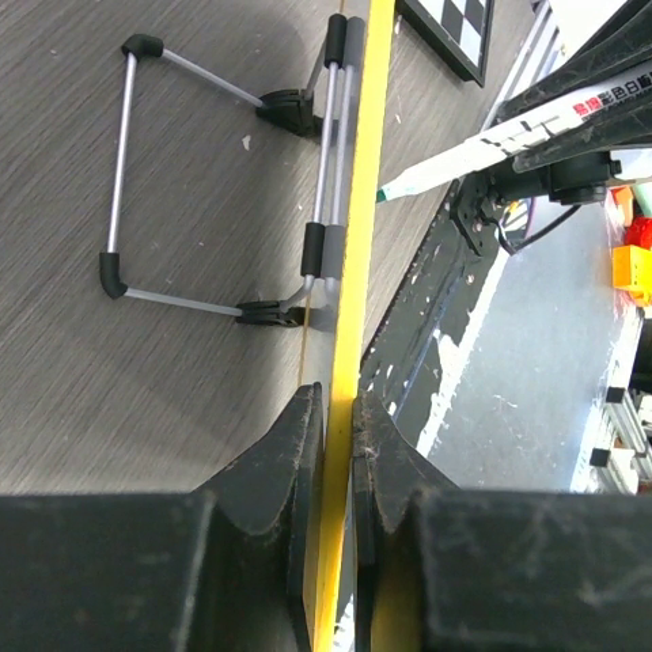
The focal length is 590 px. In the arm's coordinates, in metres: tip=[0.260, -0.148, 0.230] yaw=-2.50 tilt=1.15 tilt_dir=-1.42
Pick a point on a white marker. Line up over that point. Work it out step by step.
White marker: pixel (527, 129)
Going straight down, the gripper lands at: (28, 383)
Gap right in the image ≈ 0.056 m
Gap up in the image ≈ 0.080 m
Image right, in the arm's axes = (cos(yaw), sin(yaw)) = (cos(-2.50), sin(-2.50)) = (-0.801, -0.598)
Image up, in the arm's axes = (-sin(yaw), cos(yaw)) = (0.598, -0.801)
Move = gap right × image right + gap up × image up = 0.056 × (-0.801, -0.598) + 0.080 × (0.598, -0.801) = (0.003, -0.098) m
New position = tip + move = (0.260, -0.148) + (0.003, -0.098) = (0.263, -0.246) m
Length of the move = √(0.003² + (-0.098)²) = 0.098 m
Lined up already (within 0.02 m)? 0.098 ≥ 0.02, so no
